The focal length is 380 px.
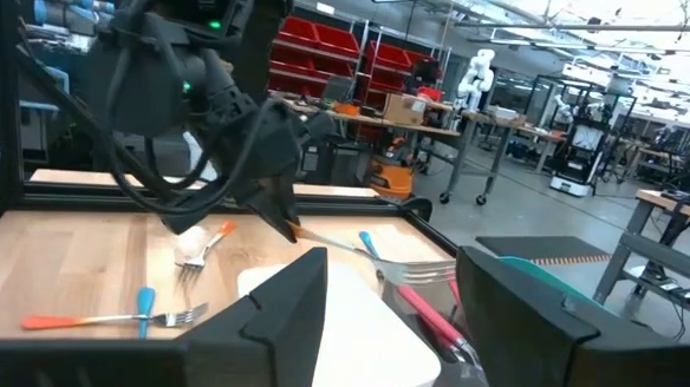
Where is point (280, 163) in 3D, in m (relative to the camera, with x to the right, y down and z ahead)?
(-0.053, -0.025, 0.317)

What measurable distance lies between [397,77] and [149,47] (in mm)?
4701

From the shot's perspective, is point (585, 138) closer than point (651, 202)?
No

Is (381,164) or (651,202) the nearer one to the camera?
(651,202)

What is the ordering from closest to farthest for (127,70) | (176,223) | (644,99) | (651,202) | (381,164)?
(127,70), (176,223), (651,202), (381,164), (644,99)

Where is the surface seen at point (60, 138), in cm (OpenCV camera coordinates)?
(-173.3, -33.5, 235.9)

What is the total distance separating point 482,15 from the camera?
5326 millimetres

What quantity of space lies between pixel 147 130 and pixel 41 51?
248.7 cm

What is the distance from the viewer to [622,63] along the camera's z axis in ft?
16.922

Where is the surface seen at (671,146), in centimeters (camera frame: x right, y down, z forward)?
(430.0, -61.3, 488.2)

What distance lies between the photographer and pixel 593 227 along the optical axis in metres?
4.167

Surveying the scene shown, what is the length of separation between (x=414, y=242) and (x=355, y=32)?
4.318 meters

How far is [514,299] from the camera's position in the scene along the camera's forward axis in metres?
0.074

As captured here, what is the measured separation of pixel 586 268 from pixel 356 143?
2.193 meters

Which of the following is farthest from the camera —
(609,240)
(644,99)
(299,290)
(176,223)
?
(644,99)

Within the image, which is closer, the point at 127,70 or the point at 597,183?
the point at 127,70

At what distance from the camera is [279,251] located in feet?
2.061

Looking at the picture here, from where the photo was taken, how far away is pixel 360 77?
4.629 meters

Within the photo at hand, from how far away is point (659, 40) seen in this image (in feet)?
15.794

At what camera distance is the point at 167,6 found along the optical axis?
295mm

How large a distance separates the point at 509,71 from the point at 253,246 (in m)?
5.736

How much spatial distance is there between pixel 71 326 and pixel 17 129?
32.5 cm

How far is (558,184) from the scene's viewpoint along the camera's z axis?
517.2 centimetres
